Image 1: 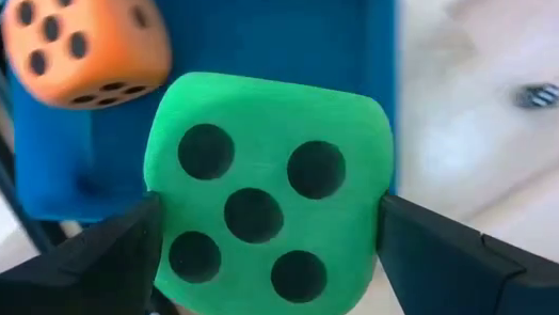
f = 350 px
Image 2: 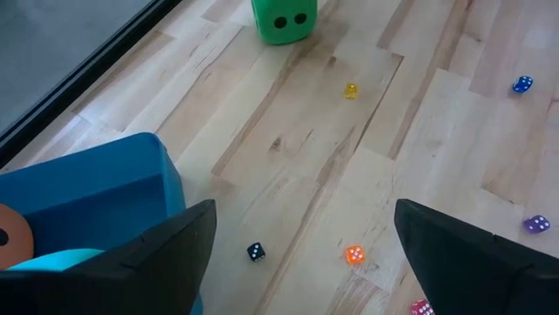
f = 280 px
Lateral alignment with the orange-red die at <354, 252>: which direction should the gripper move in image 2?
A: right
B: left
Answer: A
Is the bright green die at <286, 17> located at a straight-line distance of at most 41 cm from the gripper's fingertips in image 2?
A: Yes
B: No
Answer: A
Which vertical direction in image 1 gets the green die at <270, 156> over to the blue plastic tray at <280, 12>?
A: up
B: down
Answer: A
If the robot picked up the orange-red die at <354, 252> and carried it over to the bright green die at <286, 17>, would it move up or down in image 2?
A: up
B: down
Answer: A
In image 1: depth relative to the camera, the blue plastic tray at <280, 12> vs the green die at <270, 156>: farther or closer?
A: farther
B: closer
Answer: A
